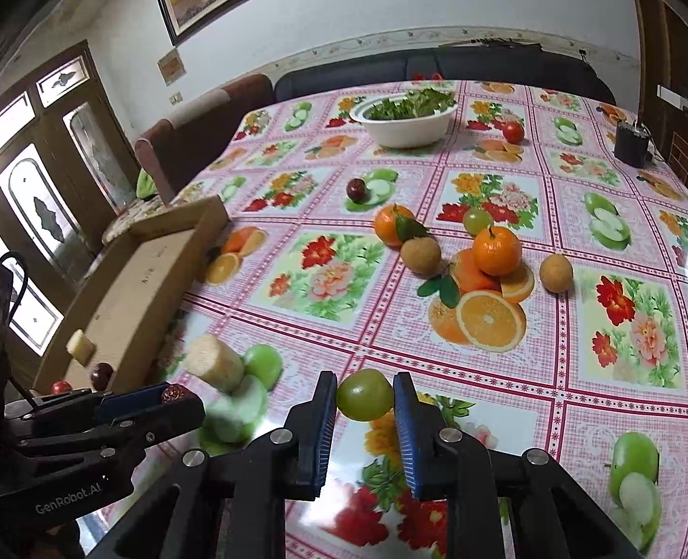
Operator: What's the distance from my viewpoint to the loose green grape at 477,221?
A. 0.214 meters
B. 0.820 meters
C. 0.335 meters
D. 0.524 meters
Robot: A. 0.214 meters
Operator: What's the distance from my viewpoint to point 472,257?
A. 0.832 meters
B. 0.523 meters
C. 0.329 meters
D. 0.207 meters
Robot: D. 0.207 meters
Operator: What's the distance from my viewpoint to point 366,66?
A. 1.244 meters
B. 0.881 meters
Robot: A. 1.244 meters
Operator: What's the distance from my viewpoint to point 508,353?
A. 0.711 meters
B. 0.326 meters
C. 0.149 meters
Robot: C. 0.149 meters
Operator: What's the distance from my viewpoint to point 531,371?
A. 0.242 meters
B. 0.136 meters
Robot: B. 0.136 meters
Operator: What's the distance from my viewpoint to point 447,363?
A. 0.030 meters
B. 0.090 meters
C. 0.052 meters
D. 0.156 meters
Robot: D. 0.156 meters
